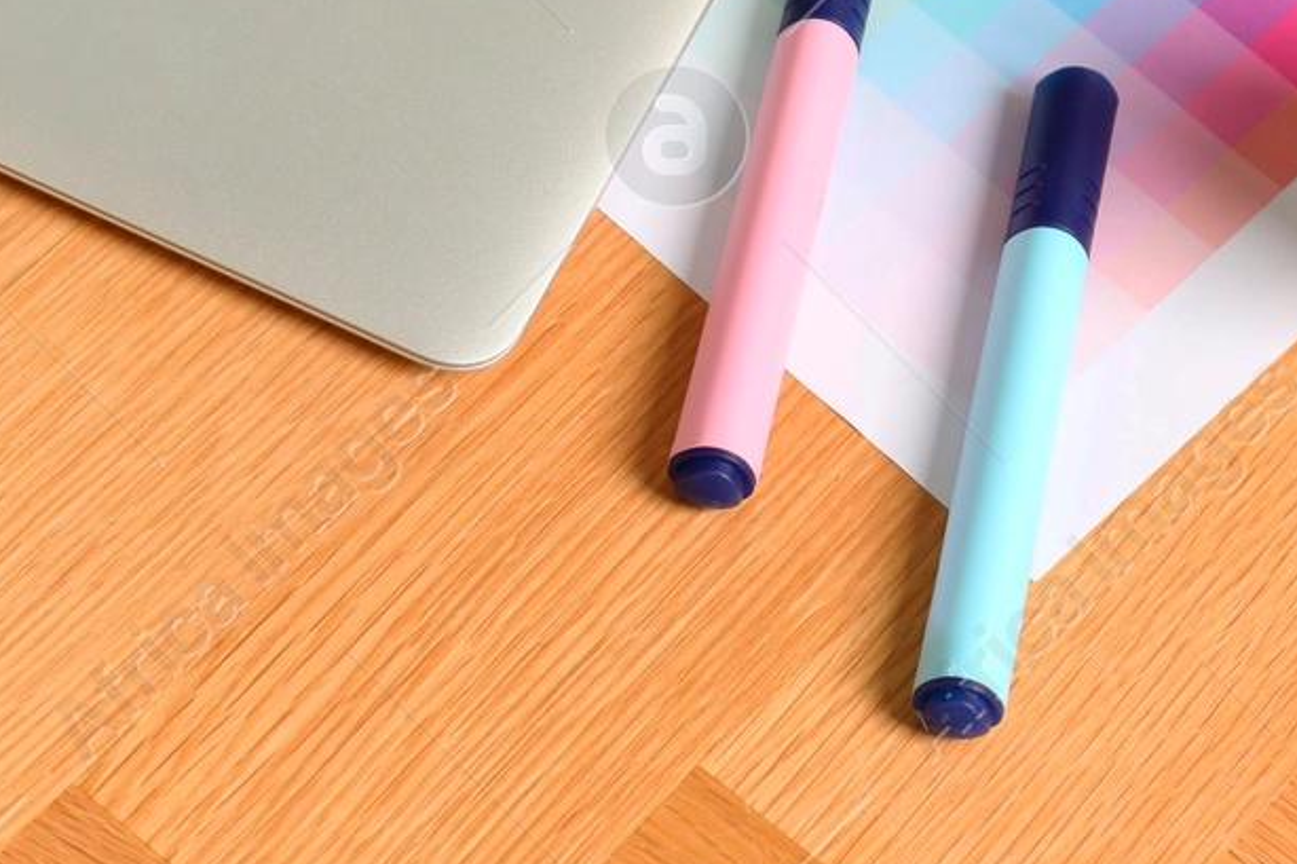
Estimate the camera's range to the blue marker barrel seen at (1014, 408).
Approximately 583mm.
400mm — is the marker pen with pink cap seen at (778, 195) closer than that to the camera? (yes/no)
No.
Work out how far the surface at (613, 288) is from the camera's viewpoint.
Approximately 608mm.
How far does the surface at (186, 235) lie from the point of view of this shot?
Approximately 594mm.
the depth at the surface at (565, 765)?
Approximately 578mm.
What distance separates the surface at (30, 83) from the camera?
Approximately 601mm.
